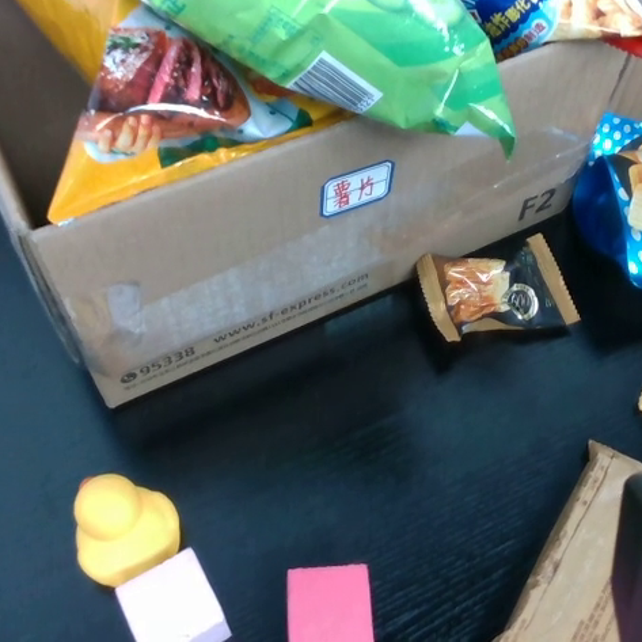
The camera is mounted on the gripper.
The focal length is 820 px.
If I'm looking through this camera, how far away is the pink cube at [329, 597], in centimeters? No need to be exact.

37 centimeters

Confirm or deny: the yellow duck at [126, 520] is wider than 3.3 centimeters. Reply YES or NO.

YES

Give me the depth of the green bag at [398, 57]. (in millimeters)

307 millimeters

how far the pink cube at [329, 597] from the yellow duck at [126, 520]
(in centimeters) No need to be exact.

10 centimeters

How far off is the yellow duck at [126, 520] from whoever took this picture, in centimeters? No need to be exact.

38 centimeters

